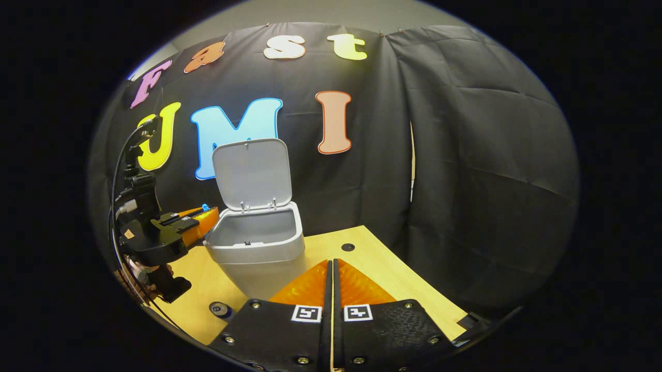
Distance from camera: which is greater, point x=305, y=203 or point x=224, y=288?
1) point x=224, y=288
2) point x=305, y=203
2) point x=305, y=203
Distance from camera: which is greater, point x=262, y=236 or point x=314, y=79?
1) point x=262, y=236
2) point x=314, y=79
2) point x=314, y=79
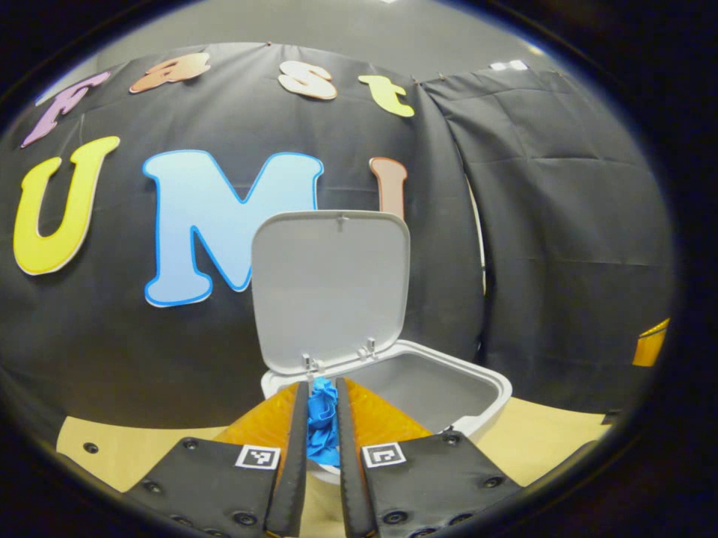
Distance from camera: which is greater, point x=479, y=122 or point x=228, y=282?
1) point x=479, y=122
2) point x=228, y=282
1) point x=479, y=122
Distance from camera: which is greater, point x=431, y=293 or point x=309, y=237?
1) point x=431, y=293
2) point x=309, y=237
1) point x=431, y=293
